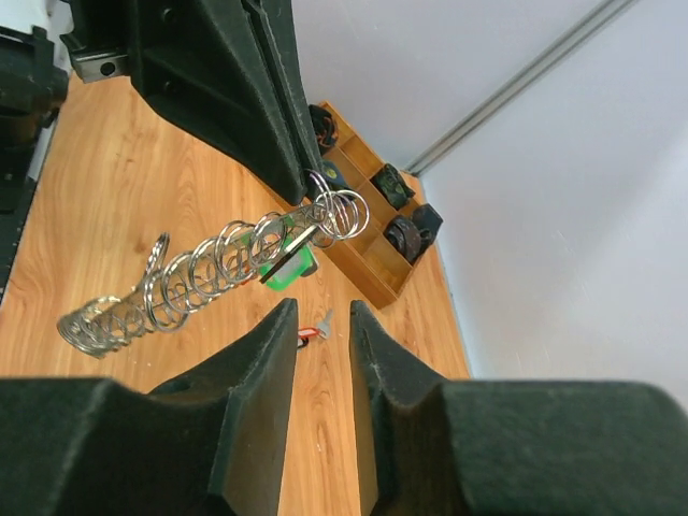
> Which is the more distant of point (230, 215) and point (602, 412)? Answer in JSON.
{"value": "point (230, 215)"}
> Which is the more distant of point (565, 263) and point (125, 146)? Answer in JSON.
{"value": "point (565, 263)"}
> Which is the more distant of point (366, 239) and point (28, 128)? Answer in JSON.
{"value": "point (366, 239)"}
> How far is point (607, 92) from me, looking through this camera, in cm? Answer in JSON.
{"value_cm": 71.8}
> Estimate the distance that separates point (125, 146) and point (565, 263). In cm, please. Answer in JSON.
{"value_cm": 71.2}
